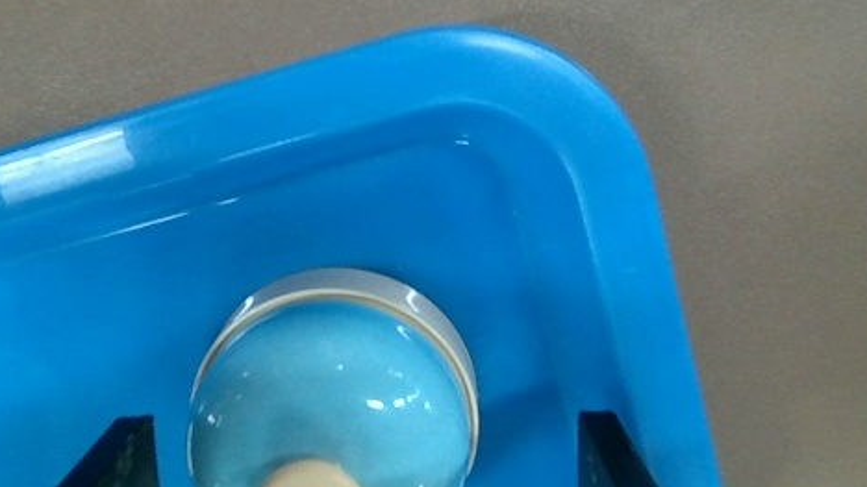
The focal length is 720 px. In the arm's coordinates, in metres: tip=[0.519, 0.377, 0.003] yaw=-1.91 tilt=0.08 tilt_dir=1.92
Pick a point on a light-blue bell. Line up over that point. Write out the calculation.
Light-blue bell: at (338, 434)
Going straight down, the gripper lands at: (366, 426)
Error right in the image ≈ -0.002 m
Error up in the image ≈ 0.016 m
Image right, in the arm's axes = (cos(yaw), sin(yaw)) = (cos(-1.91), sin(-1.91)) = (-0.333, -0.943)
Image up, in the arm's axes = (-sin(yaw), cos(yaw)) = (0.943, -0.333)
Move = error right · image right + error up · image up = -0.002 · (-0.333, -0.943) + 0.016 · (0.943, -0.333) = (0.016, -0.003) m
Goal = tip + move = (0.519, 0.377) + (0.016, -0.003) = (0.535, 0.374) m
Distance to move = √(0.016² + (-0.003)²) = 0.016 m
Lined up to begin with (within 0.02 m)? 0.016 < 0.02, so yes
